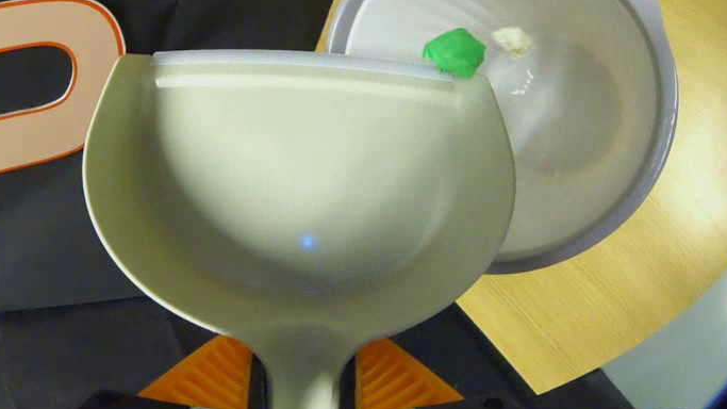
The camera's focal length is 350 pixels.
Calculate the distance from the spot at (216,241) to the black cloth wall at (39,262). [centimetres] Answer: approx 58.2 cm
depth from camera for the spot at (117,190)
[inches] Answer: 5.0 in or so.
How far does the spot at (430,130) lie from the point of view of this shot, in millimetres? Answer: The camera is 175 mm from the spot at (430,130).
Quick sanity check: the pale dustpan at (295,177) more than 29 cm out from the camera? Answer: No
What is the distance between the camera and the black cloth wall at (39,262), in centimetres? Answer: That's 40.0 cm.
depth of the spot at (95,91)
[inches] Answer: It's about 11.7 in away.
